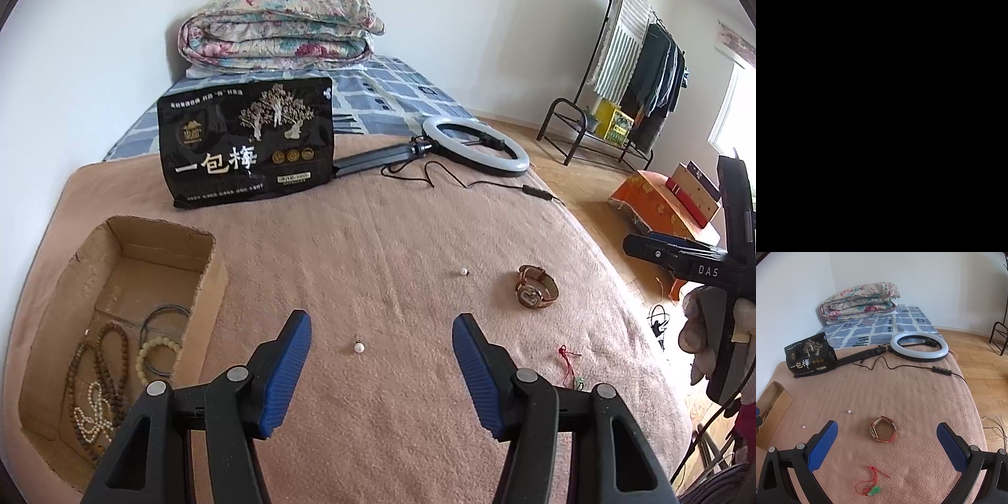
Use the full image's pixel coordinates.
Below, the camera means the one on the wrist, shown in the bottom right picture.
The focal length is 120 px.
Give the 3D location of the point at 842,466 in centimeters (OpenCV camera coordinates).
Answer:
(-9.0, 19.1, 19.8)

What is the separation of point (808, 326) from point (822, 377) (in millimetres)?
776

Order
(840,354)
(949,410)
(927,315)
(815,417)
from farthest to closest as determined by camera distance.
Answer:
(927,315) > (840,354) > (815,417) > (949,410)

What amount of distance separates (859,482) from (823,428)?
18.6cm

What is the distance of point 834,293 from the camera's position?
1165mm

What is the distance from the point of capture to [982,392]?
632 mm

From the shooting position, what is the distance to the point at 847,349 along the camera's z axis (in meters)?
0.548

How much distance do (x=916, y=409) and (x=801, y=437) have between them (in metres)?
0.333

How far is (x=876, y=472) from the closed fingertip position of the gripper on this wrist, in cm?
15.8

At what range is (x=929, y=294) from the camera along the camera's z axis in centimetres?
112.6

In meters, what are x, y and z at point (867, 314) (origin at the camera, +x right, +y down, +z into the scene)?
(-0.140, -0.585, 0.989)

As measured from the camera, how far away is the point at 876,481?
17.1cm

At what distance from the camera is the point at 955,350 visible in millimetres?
1028

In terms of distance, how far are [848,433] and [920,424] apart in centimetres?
17.3

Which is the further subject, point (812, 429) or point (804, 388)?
point (804, 388)

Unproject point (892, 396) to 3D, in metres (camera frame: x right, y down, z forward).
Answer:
(0.029, 0.050, 0.324)

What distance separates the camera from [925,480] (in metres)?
0.158

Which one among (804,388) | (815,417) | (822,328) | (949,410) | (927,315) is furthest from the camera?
(927,315)

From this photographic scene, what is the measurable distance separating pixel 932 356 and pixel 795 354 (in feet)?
1.811

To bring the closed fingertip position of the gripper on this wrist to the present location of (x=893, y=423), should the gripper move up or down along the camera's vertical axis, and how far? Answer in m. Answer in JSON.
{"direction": "down", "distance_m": 0.054}

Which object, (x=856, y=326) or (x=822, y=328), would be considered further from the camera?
(x=822, y=328)

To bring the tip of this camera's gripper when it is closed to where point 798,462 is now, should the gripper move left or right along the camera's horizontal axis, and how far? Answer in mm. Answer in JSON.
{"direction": "left", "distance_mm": 57}

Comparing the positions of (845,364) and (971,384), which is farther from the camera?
(971,384)

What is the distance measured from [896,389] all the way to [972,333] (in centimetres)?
180.1

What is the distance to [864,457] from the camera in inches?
8.35

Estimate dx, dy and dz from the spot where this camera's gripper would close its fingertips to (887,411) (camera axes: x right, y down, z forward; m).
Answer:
(0.008, 0.037, 0.165)

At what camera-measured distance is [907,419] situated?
0.265 metres
